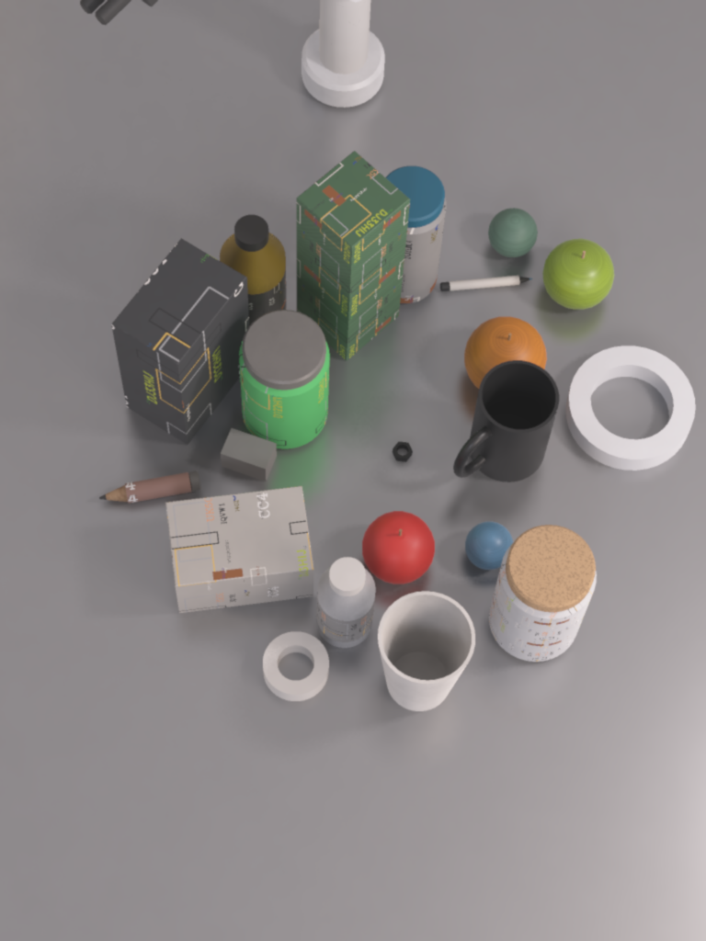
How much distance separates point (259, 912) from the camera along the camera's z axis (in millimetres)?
1606

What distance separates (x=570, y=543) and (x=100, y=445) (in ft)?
1.481

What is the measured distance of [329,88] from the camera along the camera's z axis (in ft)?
6.240

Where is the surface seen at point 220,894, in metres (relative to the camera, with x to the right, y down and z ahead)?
(-0.110, 0.351, 1.611)

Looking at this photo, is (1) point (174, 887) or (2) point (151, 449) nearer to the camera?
(1) point (174, 887)

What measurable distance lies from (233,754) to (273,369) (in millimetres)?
330

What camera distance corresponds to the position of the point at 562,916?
1611 millimetres

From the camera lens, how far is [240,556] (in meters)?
1.661

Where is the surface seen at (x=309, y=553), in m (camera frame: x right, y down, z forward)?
(-0.037, 0.071, 1.663)

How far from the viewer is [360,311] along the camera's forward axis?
174.9 centimetres

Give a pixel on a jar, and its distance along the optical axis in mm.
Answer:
[284,379], 1658 mm

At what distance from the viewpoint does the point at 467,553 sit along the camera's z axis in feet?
5.630

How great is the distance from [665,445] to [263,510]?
374 millimetres

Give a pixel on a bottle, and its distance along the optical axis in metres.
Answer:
(345,603), 1.618 metres

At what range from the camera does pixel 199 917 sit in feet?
5.260

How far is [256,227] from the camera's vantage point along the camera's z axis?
5.553 ft

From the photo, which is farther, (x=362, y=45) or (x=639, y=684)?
(x=362, y=45)

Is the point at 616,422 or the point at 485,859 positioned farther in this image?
the point at 616,422

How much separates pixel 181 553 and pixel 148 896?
0.940 ft
